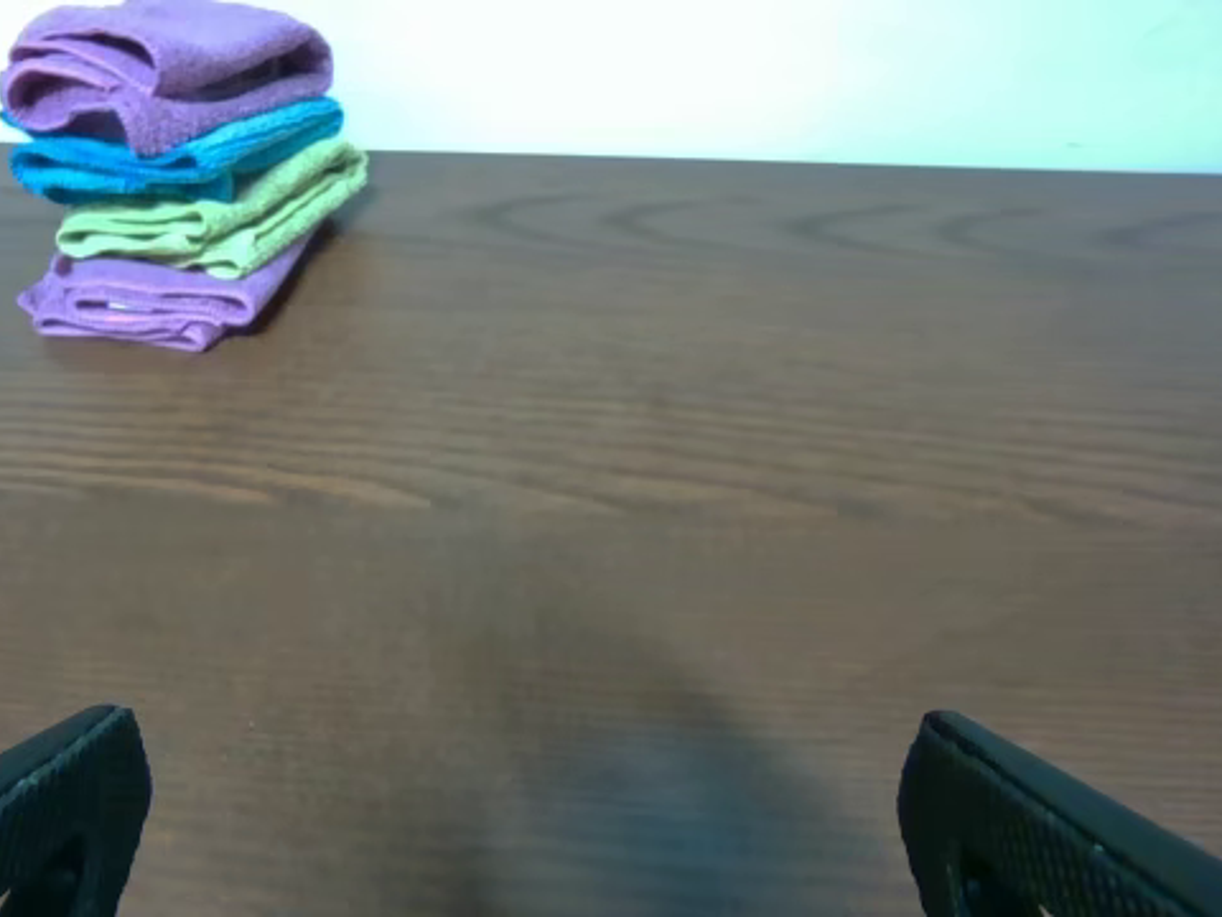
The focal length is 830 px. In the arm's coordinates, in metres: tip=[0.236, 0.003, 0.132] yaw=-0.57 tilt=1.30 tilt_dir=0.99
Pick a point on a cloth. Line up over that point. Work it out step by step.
Cloth: pixel (141, 72)
Spot straight below the gripper: below the image
Gap right in the image: about -0.166 m
Gap up in the image: about 0.334 m
Image right, in the arm's axes = (cos(yaw), sin(yaw)) = (cos(-0.57), sin(-0.57)) = (0.842, -0.540)
Image up, in the arm's axes = (-sin(yaw), cos(yaw)) = (0.540, 0.842)
Move = gap right * image right + gap up * image up = -0.166 * (0.842, -0.540) + 0.334 * (0.540, 0.842) = (0.041, 0.371) m
Goal = tip + move = (0.236, 0.003) + (0.041, 0.371) = (0.277, 0.374) m
Length of the move = sqrt(0.041^2 + 0.371^2) = 0.373 m
Lined up to begin with (within 0.02 m)? 0.373 >= 0.02, so no
